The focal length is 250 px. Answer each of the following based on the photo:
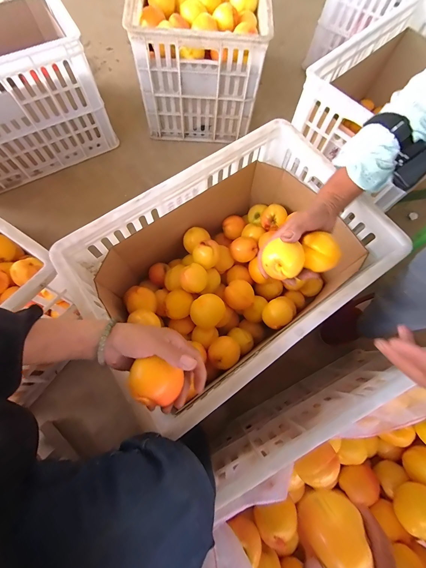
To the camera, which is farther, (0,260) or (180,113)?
(180,113)

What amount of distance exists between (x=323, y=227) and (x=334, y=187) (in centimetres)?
6.1

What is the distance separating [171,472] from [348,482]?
0.392m

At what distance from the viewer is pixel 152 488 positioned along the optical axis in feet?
0.718

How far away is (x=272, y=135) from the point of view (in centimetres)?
50.0

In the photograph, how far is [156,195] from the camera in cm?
44.3

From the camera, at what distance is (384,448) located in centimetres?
48.3

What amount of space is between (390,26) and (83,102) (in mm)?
806

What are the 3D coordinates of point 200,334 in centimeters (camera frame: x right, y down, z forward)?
(-2.7, 10.8, 54.5)

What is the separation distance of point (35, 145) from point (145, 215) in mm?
517

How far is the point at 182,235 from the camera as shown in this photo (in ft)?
1.983

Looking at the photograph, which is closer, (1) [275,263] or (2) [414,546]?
(1) [275,263]

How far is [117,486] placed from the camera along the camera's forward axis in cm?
23.0

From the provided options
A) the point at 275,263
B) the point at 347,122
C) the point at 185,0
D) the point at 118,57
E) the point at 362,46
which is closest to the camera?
the point at 275,263

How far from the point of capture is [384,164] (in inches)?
14.30

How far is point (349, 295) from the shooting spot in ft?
1.277

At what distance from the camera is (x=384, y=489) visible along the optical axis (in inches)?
17.33

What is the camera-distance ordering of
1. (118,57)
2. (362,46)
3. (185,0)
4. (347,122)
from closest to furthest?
(347,122)
(362,46)
(185,0)
(118,57)

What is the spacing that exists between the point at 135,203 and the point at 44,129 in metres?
0.498

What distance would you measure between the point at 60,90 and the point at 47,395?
74.7cm

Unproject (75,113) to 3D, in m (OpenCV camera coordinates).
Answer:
(-0.376, -0.466, 0.688)

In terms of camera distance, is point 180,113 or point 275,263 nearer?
point 275,263

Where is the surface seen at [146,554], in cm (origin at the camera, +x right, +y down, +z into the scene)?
(-5.1, 20.4, 19.0)
